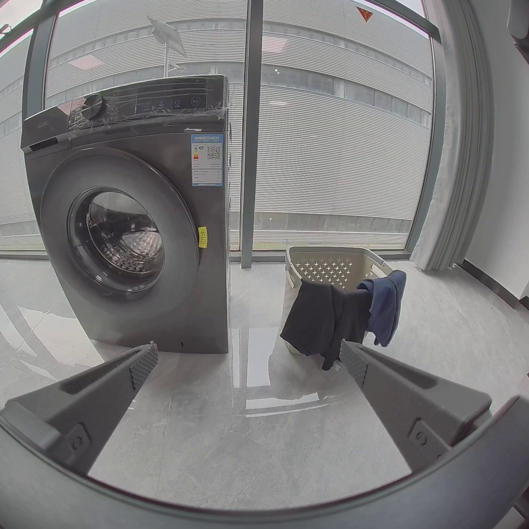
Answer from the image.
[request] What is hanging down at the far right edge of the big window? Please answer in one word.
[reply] Curtain
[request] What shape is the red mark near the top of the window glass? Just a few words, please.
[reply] A downward-pointing triangle
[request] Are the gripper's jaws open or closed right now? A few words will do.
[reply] They are open
[request] Which one's nearer, the small yellow sticker @ (201, 236) or the blue-and-white label @ (208, 159)?
[reply] the blue-and-white label
